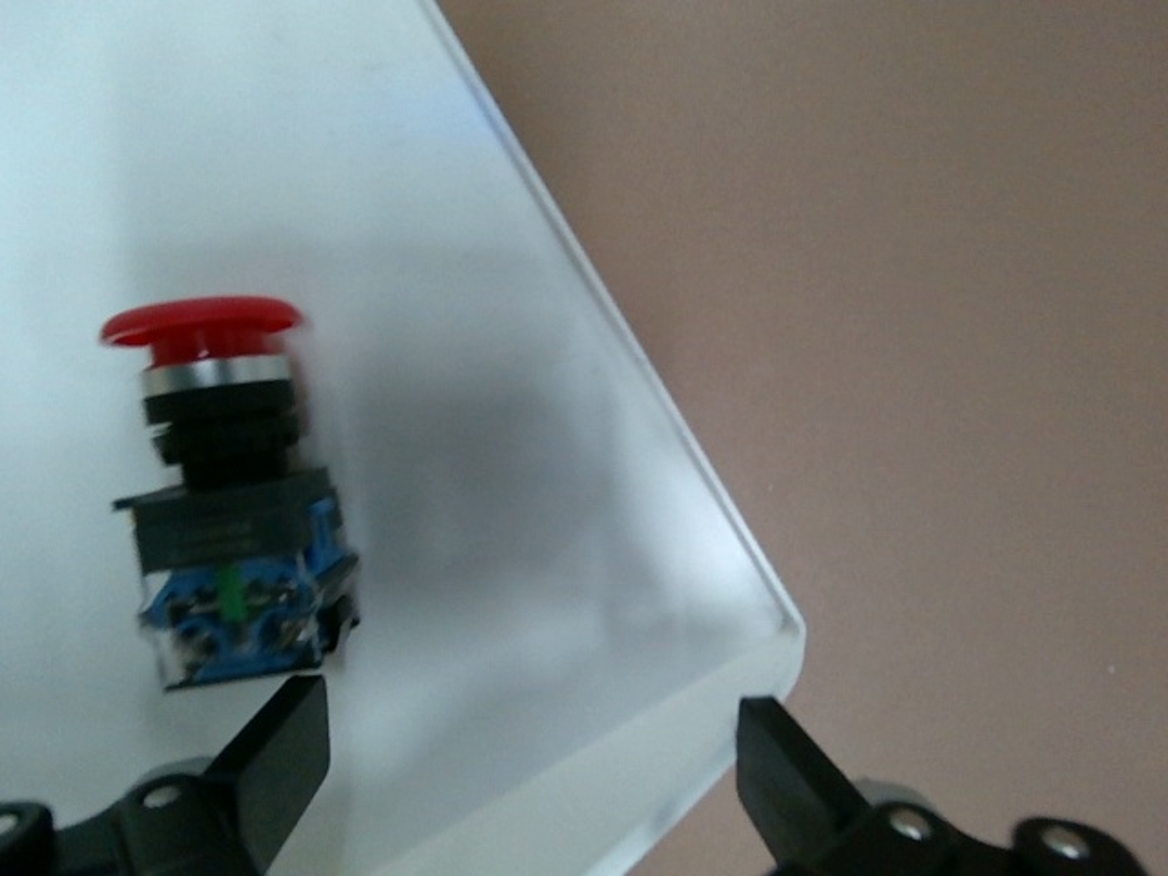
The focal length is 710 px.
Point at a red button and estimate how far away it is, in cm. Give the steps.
Pixel: (192, 329)
Endpoints: (198, 298), (205, 358)
Size in the image = sqrt((205 - 198)^2 + (358 - 298)^2) = 60 px
Actual size ≈ 1.4 cm
Distance = focal length * actual size / size in the image = 710 * 1.4 / 60 = 16.6 cm
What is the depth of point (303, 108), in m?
0.184
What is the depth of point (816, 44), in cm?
30.6
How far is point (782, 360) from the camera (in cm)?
30.9
